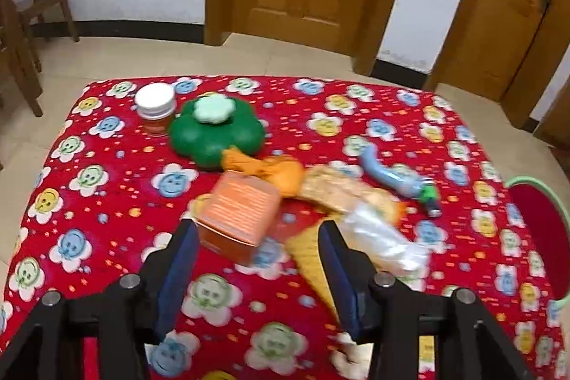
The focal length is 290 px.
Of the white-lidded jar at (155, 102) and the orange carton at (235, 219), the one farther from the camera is the white-lidded jar.
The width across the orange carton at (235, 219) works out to 44 millimetres.
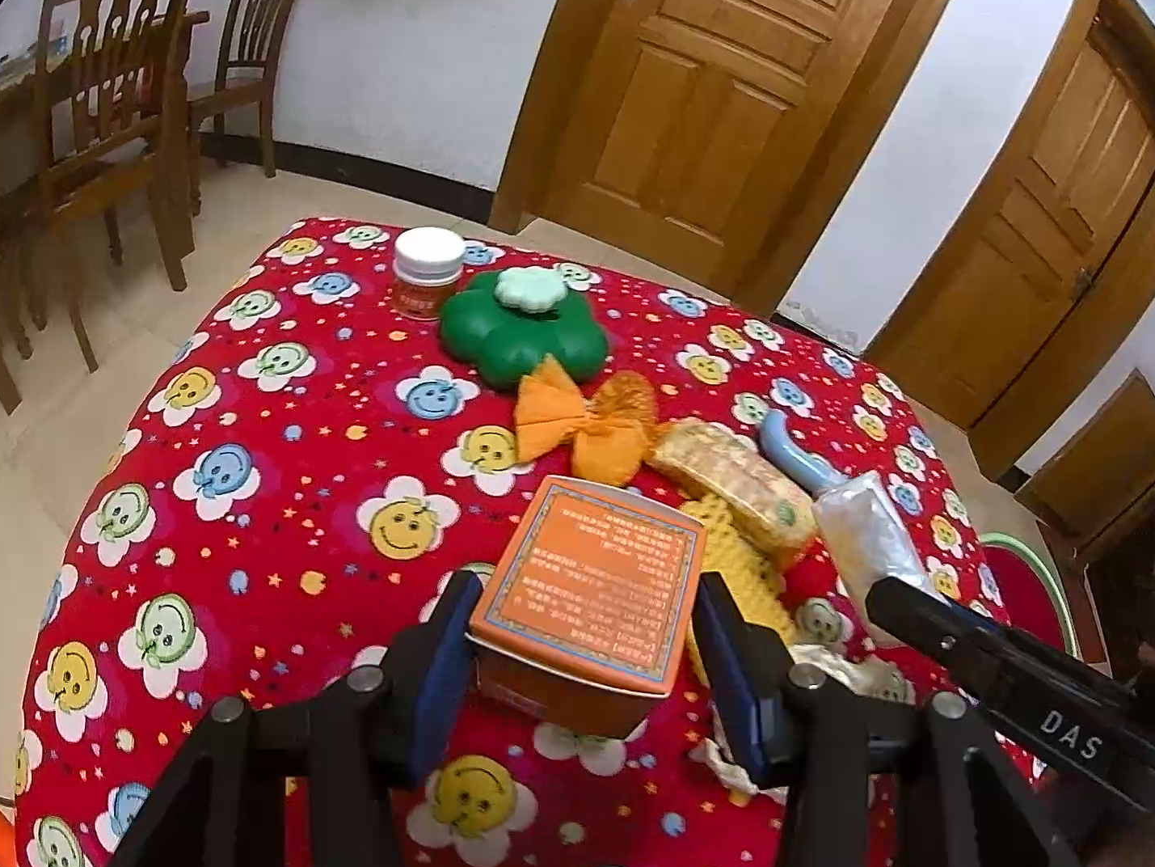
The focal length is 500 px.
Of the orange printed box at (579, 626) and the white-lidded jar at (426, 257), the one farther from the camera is the white-lidded jar.
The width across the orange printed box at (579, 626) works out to 44 millimetres.
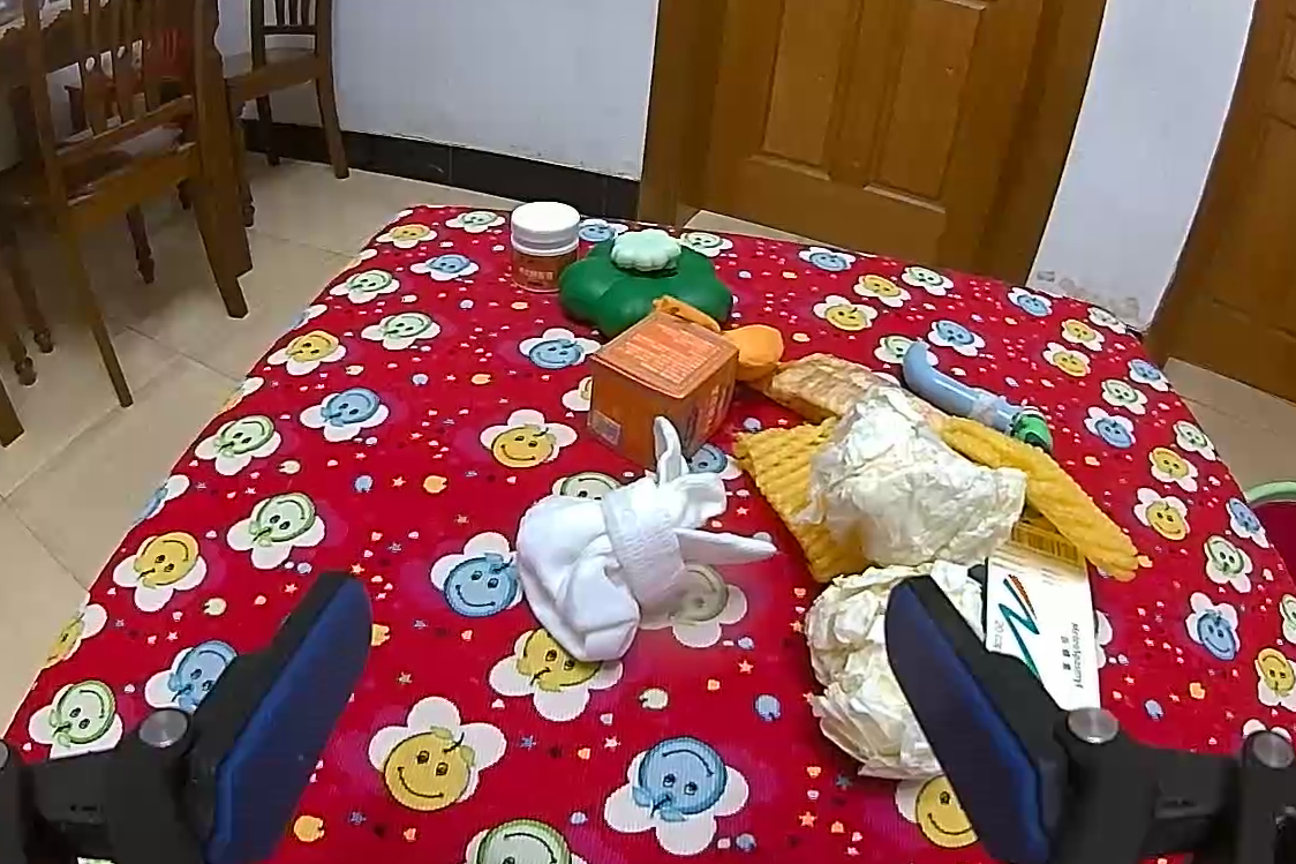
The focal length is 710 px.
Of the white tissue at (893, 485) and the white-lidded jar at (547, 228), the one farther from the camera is the white-lidded jar.
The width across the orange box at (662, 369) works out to 59 millimetres.
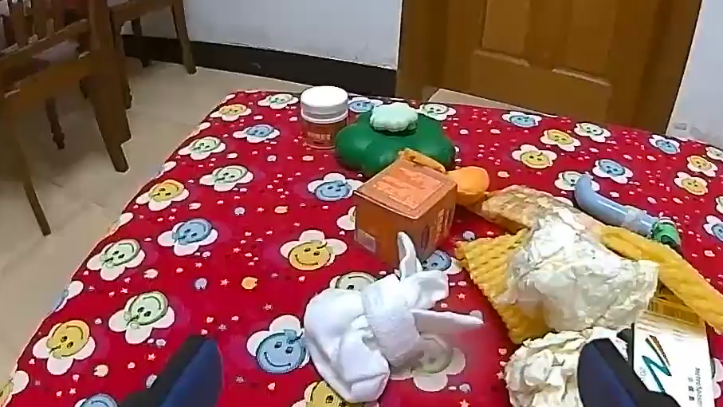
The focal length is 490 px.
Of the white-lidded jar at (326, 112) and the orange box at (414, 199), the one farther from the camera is the white-lidded jar.
